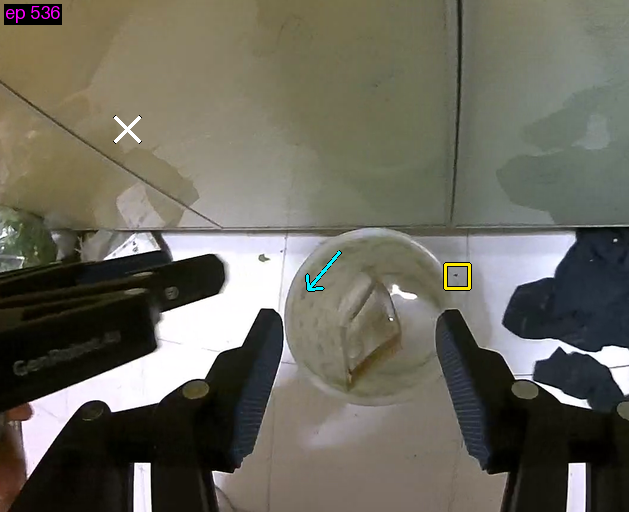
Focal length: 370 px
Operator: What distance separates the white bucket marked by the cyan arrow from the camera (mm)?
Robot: 406 millimeters
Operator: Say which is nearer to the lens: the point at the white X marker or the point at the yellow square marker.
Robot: The point at the white X marker
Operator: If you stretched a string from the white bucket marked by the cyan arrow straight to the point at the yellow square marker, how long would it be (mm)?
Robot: 226 millimeters
